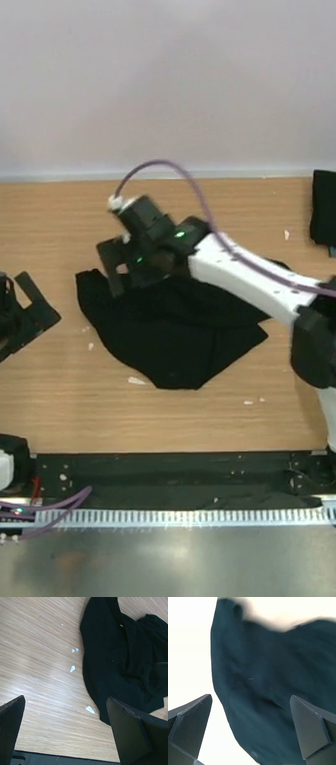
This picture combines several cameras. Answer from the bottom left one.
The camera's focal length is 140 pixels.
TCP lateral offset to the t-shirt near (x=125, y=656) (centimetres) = right 15
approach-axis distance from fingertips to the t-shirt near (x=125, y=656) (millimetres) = 192
